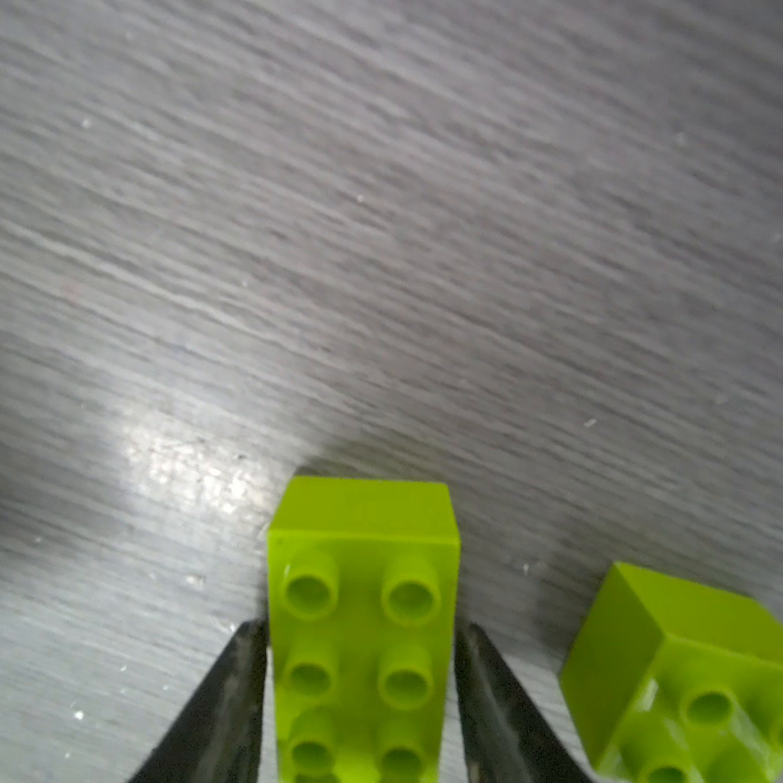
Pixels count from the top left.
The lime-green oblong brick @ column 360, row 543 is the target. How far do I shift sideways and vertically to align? Left by 0.8 centimeters, then up by 3.7 centimeters.
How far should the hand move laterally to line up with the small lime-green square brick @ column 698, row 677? Right by 4.8 centimeters.
